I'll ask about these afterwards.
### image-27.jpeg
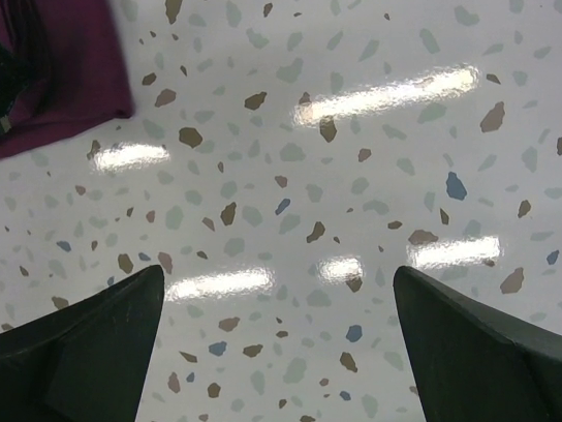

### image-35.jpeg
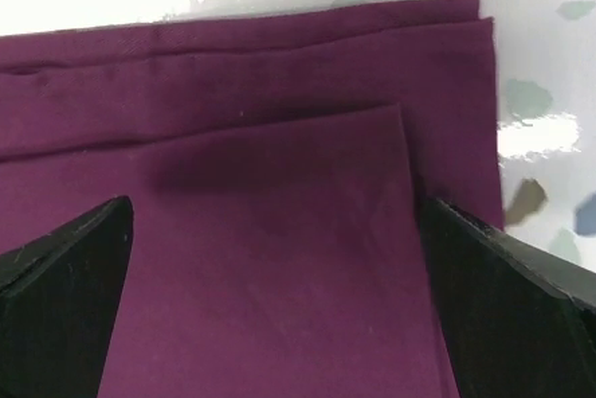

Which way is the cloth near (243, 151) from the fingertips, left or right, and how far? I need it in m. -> 0.009 meters to the left to line up with the cloth near (243, 151).
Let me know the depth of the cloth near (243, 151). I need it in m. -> I'd estimate 0.155 meters.
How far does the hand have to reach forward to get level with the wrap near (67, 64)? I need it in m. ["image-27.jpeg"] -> 0.219 meters forward.
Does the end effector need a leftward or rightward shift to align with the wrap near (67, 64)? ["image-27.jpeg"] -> The wrap near (67, 64)? left.
